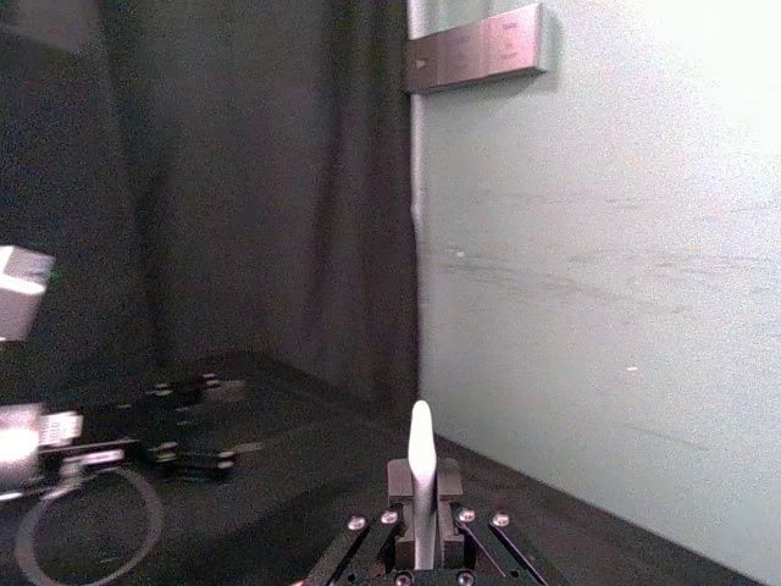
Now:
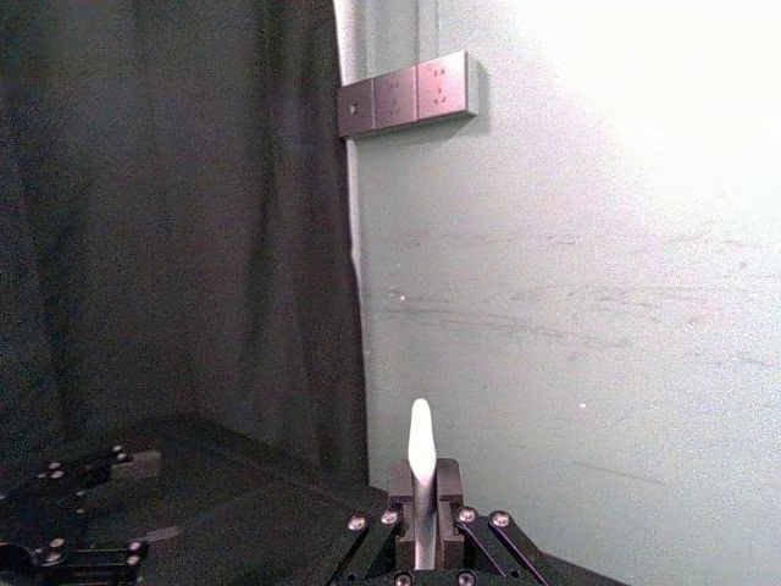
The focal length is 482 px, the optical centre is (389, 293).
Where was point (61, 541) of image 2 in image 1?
[174, 444]
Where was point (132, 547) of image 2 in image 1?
[223, 455]
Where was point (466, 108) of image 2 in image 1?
[535, 64]
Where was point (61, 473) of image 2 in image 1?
[168, 391]
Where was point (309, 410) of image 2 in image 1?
[367, 356]
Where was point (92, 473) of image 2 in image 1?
[190, 394]
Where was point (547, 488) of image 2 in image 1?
[590, 444]
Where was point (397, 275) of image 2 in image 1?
[456, 231]
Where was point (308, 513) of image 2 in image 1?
[364, 445]
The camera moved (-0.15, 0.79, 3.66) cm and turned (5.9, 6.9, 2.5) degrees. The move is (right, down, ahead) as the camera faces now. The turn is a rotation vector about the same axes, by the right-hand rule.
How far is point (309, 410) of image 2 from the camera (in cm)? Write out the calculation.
Same point in image 1: (367, 356)
Lens distortion: small
Corrected for the turn = (367, 356) rotated by (-5.9, -6.9, -2.5) degrees = (311, 411)
Shift in x = 311 − 309 = 2 px, too small to triangulate
Estimated depth ≈ 90.8 cm
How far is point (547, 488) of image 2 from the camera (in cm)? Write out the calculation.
Same point in image 1: (590, 444)
Lens distortion: small
Corrected for the turn = (590, 444) rotated by (-5.9, -6.9, -2.5) degrees = (538, 485)
Shift in x = 538 − 547 = -9 px, too small to triangulate
Estimated depth ≈ 74.6 cm
